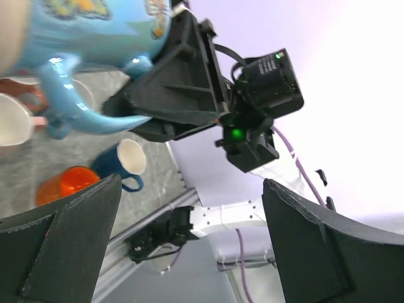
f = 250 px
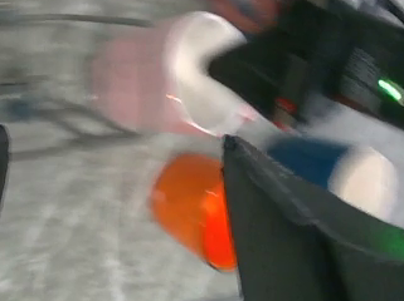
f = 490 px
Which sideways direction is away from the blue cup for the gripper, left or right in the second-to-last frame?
right
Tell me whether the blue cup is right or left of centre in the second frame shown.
right
